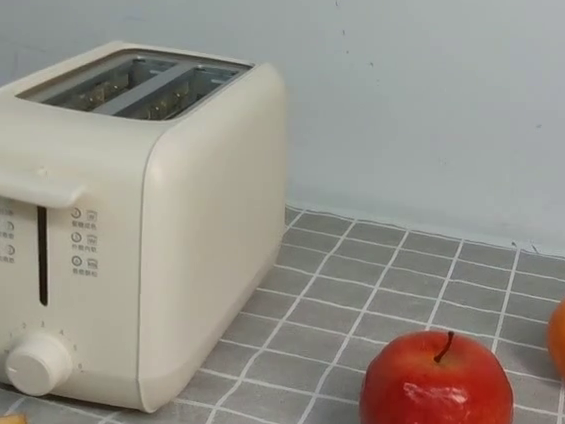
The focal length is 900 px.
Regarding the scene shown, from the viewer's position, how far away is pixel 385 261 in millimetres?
741

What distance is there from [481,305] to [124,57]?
1.033 ft

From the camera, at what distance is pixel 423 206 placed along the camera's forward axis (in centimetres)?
82.5

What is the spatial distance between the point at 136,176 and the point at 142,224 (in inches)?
0.94

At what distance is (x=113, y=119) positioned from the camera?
1.589ft

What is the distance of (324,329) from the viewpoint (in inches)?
24.82

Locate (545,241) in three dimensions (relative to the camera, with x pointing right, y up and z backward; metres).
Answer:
(0.235, -0.026, -0.796)

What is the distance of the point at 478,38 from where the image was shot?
2.492 ft

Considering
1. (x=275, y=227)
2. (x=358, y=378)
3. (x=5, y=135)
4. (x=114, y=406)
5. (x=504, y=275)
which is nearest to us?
(x=5, y=135)

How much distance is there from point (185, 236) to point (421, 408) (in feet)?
0.494

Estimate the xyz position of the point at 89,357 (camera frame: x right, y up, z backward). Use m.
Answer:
(-0.102, -0.078, -0.489)

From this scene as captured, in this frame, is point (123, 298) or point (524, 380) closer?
point (123, 298)

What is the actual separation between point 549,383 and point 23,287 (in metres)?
0.331

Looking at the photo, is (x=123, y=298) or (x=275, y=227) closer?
(x=123, y=298)

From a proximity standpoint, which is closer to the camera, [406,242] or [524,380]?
[524,380]

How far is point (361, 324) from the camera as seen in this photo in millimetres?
639

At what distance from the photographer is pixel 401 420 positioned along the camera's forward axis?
0.450m

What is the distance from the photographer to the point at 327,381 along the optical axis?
1.865 ft

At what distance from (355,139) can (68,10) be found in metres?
0.299

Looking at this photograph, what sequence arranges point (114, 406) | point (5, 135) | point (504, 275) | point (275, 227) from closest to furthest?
point (5, 135) → point (114, 406) → point (275, 227) → point (504, 275)

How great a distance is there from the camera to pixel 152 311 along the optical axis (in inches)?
18.62

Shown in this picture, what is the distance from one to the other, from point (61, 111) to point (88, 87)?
0.066 m

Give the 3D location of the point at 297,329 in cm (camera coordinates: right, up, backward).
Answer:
(1.0, -8.2, -62.9)
